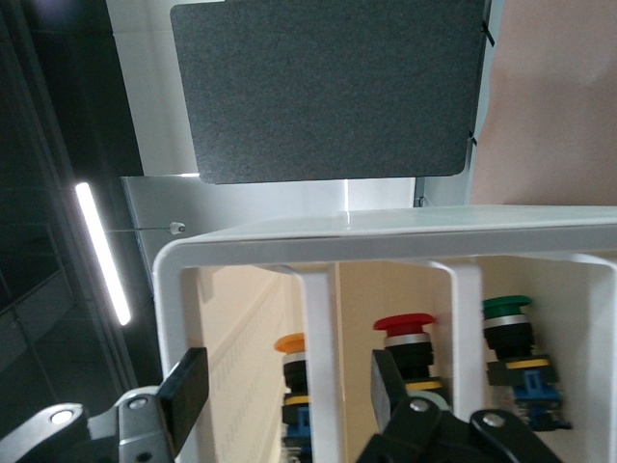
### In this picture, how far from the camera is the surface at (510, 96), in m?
Around 0.451 m.

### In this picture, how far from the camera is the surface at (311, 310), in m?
Around 0.168 m.

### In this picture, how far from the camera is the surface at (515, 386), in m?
Around 0.219 m.

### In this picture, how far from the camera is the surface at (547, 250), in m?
Around 0.152 m.

